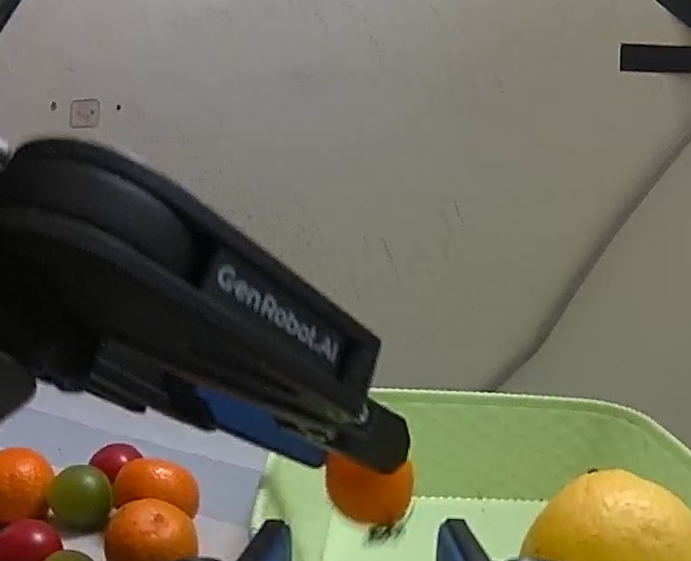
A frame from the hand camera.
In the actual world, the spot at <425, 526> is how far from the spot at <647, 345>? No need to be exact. 20 centimetres
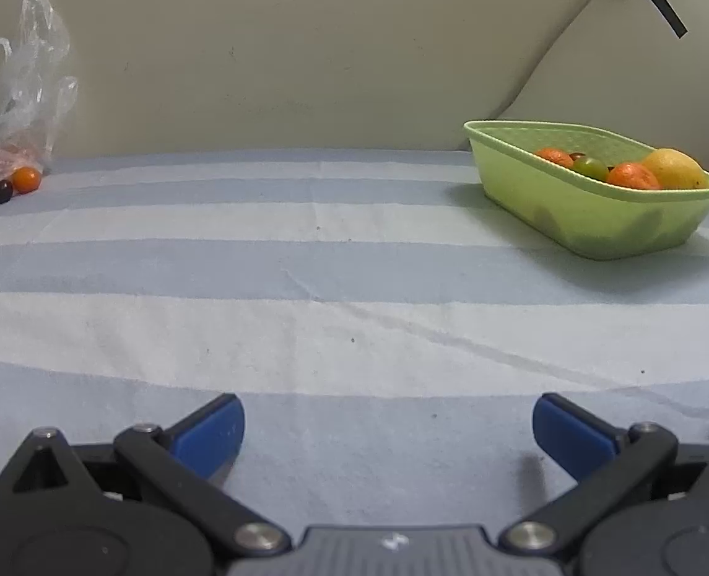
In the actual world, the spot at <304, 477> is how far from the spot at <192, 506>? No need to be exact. 8 centimetres
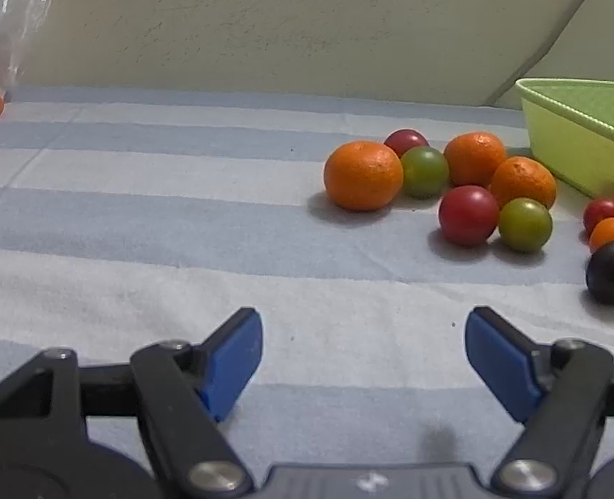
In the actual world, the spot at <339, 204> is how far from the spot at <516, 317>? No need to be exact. 11 centimetres
